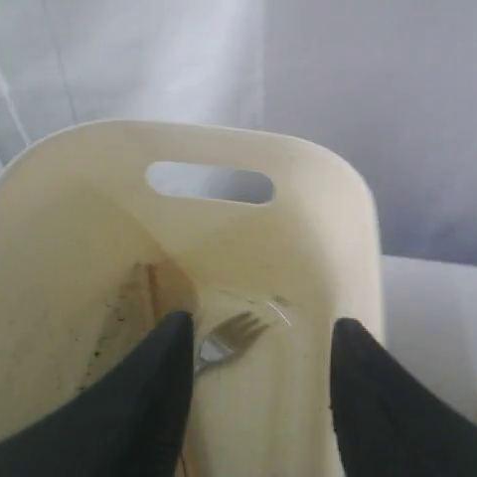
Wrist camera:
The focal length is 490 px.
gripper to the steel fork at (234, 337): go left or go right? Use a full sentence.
Measured against the claw, the steel fork at (234, 337) lies left.

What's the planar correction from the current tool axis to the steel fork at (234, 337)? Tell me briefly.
Move 19 millimetres left and 126 millimetres down.

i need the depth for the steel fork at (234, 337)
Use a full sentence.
The photo places the steel fork at (234, 337) at a depth of 351 millimetres.

